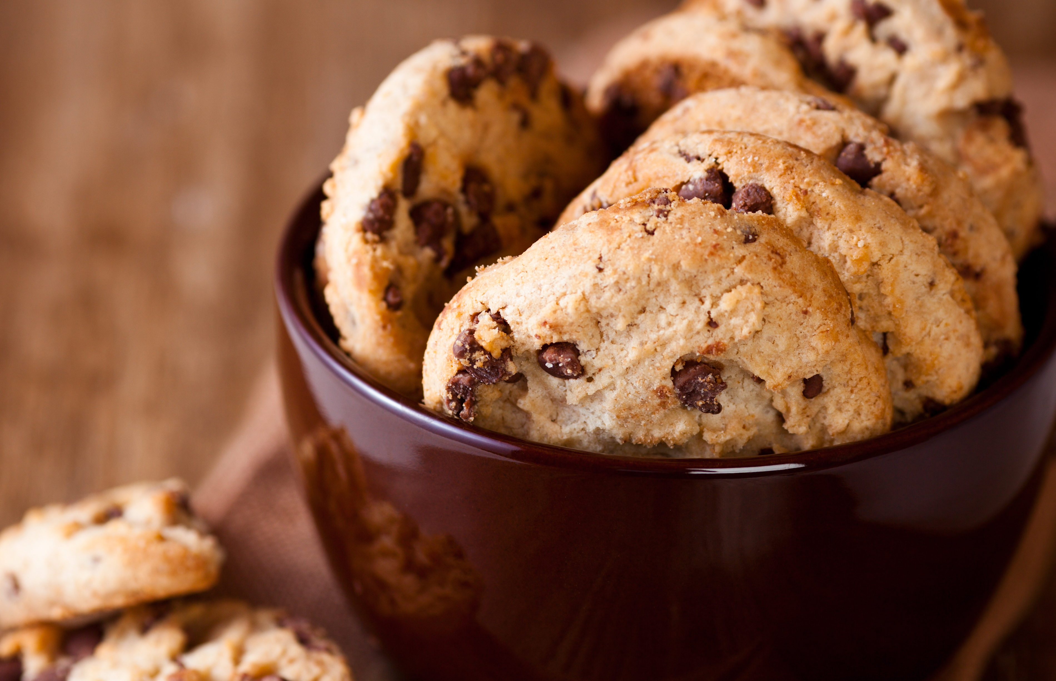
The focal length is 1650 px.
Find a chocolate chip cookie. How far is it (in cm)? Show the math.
Location: (661, 338)
Edge pixels: (433, 332), (876, 347)
Size in pixels = sqrt((876 - 433)^2 + (347 - 332)^2) = 443 px
True size: about 6.2 cm
Distance from the camera = focal length * true size / size in pixels = 1650 * 6.2 / 443 = 23.1 cm
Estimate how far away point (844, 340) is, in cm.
23.0
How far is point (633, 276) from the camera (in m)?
0.225
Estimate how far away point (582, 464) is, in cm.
23.0
